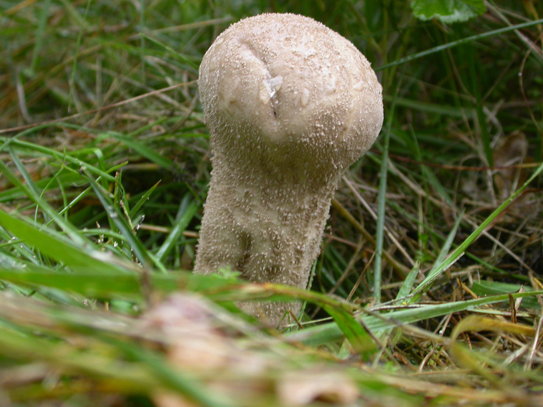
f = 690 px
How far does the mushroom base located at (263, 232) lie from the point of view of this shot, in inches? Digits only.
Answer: 8.6
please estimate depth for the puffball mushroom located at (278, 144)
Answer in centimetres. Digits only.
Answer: 19.8
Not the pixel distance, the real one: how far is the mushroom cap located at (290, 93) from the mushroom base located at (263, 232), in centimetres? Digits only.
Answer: 4.8
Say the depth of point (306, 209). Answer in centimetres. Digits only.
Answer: 21.9
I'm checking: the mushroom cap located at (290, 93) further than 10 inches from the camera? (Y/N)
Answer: N
